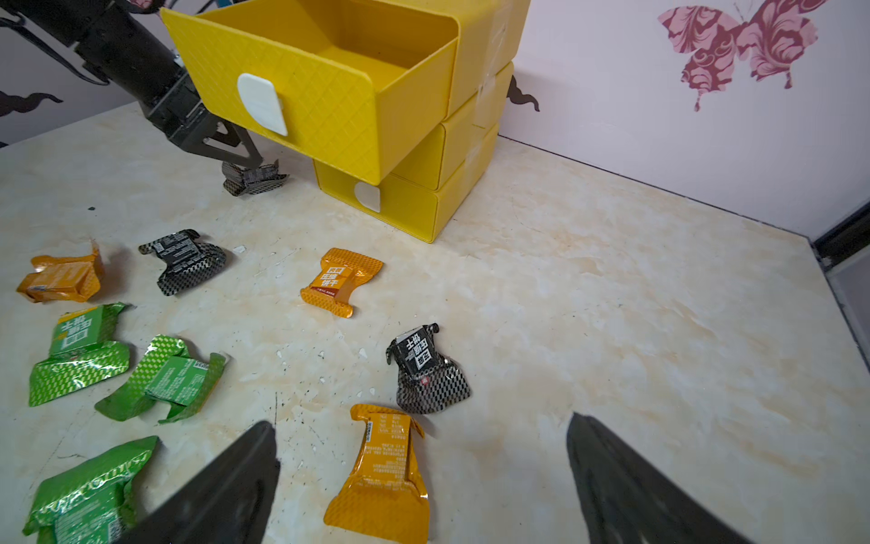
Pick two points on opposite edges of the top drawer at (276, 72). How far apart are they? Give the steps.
Real span ≈ 20.6 cm
Edges: (180, 53), (447, 106)
Span in pixels = √((447 − 180)² + (106 − 53)²) = 272 px
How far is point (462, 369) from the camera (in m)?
0.30
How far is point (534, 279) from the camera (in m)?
0.37
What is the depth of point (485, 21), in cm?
26.4
